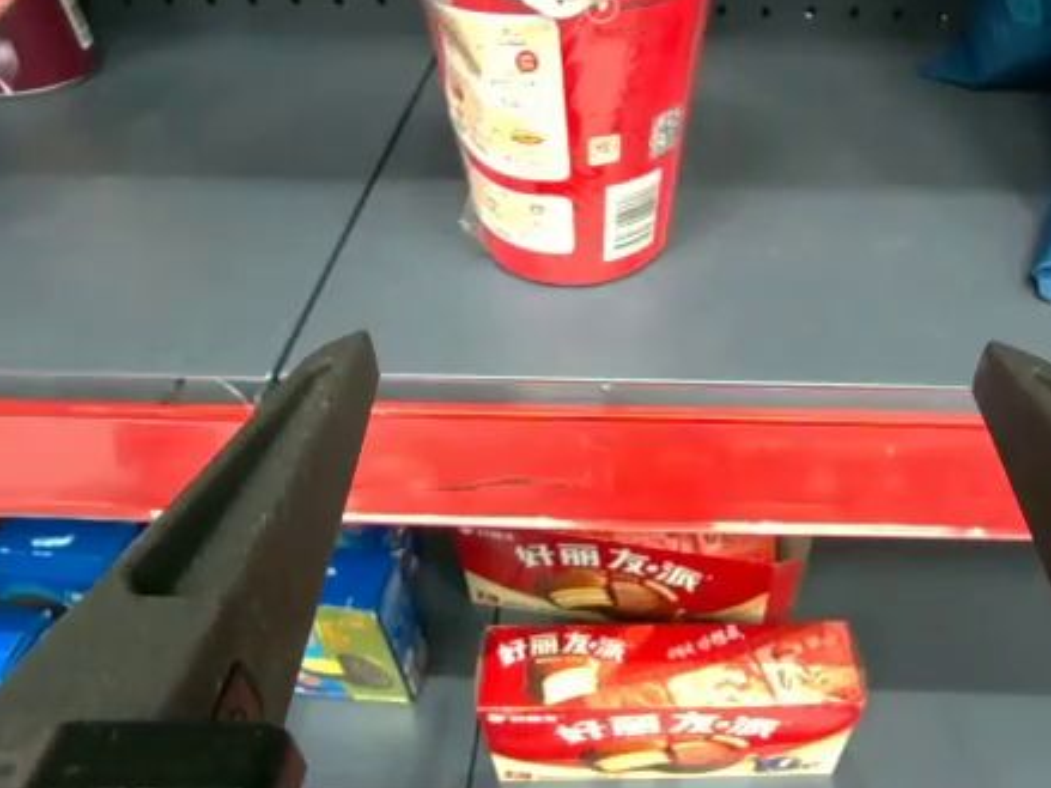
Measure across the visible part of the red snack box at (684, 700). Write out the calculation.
Physical size: about 23.1 cm
Opposite edges: (480, 704), (865, 697)
Size in the image = sqrt((865 - 480)^2 + (704 - 697)^2) = 385 px
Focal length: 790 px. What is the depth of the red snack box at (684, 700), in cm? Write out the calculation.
Depth = focal length * physical size / size in the image = 790 * 23.1 / 385 = 47.4 cm
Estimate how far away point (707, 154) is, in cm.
34.9
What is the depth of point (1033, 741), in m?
0.547
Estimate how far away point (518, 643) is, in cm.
47.2
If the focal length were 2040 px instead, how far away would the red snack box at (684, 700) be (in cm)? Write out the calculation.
Depth = focal length * physical size / size in the image = 2040 * 23.1 / 385 = 122.4 cm
